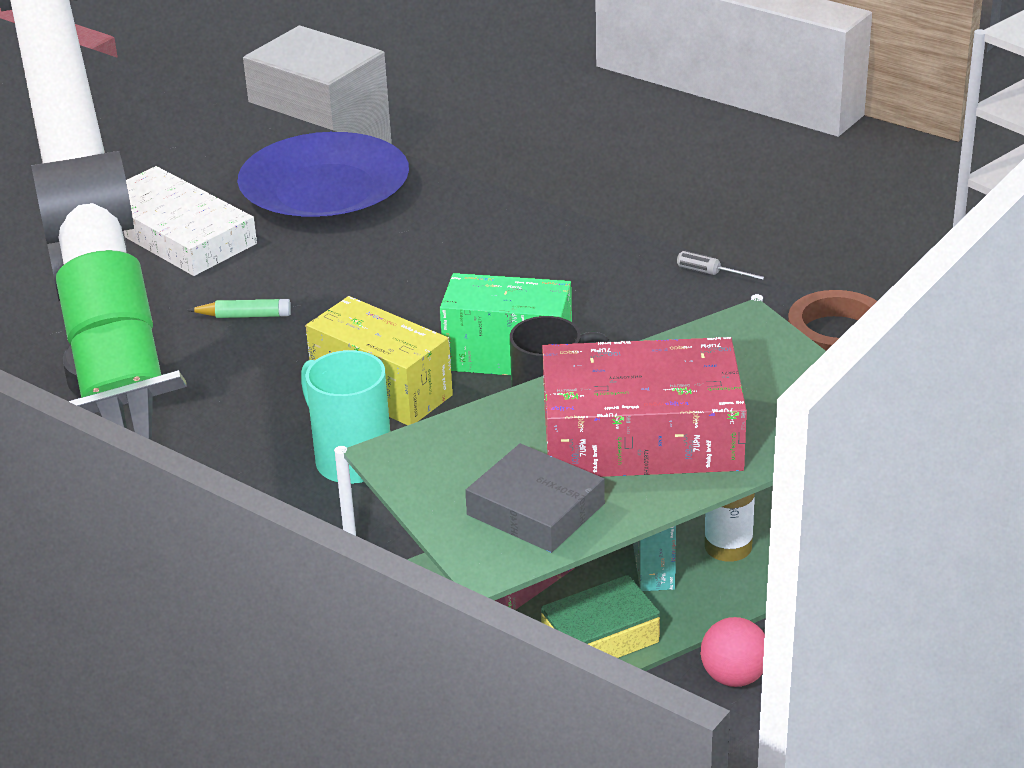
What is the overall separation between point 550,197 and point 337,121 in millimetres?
465

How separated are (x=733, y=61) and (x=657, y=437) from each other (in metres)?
2.834

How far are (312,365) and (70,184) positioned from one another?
1.032ft

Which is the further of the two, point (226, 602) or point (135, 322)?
point (135, 322)

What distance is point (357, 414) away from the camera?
5.989 ft

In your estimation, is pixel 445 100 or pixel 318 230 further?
pixel 445 100

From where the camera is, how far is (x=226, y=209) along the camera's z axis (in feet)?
7.303

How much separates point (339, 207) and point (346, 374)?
449 mm

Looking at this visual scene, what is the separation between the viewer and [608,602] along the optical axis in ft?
5.447

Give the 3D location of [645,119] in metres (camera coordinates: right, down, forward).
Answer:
(0.294, -0.583, 4.339)

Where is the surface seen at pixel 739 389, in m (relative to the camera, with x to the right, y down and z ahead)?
(0.186, 0.004, 1.608)

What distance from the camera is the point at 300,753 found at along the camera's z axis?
1465 mm

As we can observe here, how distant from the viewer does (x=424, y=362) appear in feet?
6.298

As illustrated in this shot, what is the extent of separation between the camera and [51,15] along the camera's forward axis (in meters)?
1.792

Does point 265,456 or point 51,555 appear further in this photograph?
point 265,456

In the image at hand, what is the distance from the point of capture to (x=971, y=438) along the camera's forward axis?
4.550 feet

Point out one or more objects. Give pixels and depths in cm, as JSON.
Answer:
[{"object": "box", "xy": [645, 406], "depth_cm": 159.3}]

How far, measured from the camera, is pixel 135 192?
7.430 feet
